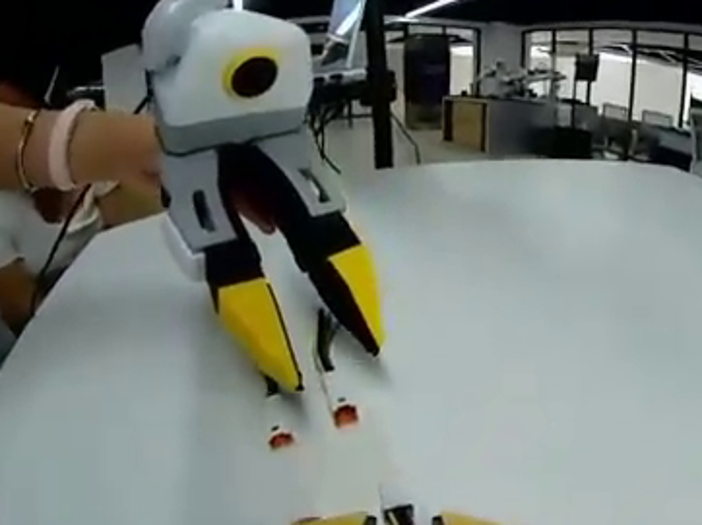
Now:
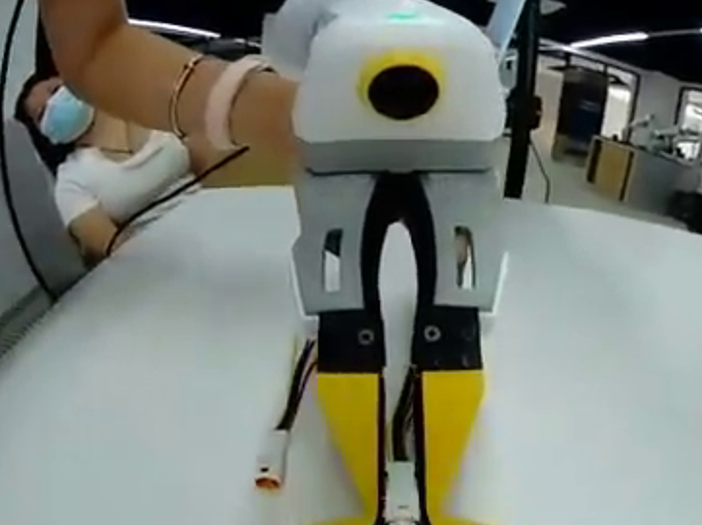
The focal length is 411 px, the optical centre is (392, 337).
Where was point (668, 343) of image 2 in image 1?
[566, 251]
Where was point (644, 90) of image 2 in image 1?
[486, 42]
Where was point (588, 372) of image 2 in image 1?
[506, 288]
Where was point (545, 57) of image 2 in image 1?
[386, 32]
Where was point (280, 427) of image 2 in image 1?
[266, 400]
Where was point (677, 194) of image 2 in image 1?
[537, 132]
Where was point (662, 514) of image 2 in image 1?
[612, 374]
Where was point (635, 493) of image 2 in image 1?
[582, 364]
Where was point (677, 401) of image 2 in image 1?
[590, 292]
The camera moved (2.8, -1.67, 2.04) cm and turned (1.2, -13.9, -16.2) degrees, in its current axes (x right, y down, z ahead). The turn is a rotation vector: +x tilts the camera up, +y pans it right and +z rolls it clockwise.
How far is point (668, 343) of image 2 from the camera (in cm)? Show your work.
In image 1: (566, 251)
Lens distortion: too large to triangulate
Estimated depth ≈ 25.1 cm
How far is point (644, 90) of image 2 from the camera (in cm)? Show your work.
In image 1: (486, 42)
Lens distortion: too large to triangulate
Estimated depth ≈ 443.3 cm
